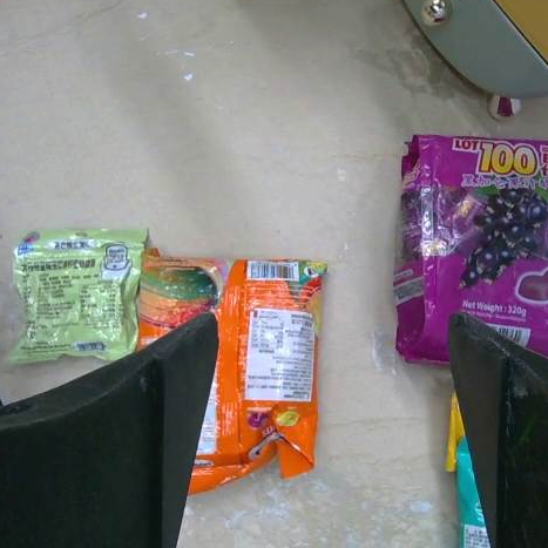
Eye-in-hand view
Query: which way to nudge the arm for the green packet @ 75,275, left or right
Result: left
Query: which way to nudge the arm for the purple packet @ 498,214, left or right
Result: right
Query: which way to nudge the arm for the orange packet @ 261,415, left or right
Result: left
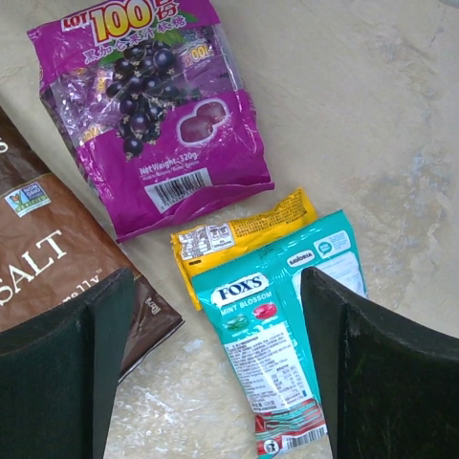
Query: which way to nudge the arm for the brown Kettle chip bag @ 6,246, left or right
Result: left
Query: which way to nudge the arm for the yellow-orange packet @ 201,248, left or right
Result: left
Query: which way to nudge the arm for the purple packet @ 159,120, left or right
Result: left
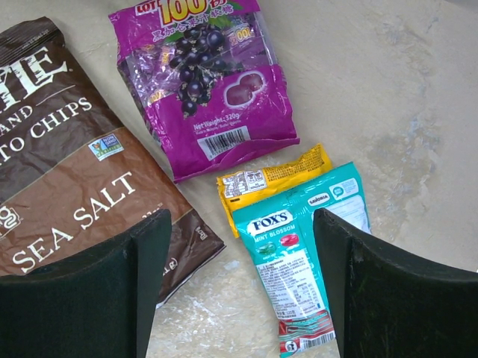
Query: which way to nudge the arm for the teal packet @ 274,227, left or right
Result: right
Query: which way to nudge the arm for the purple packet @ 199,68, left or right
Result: left
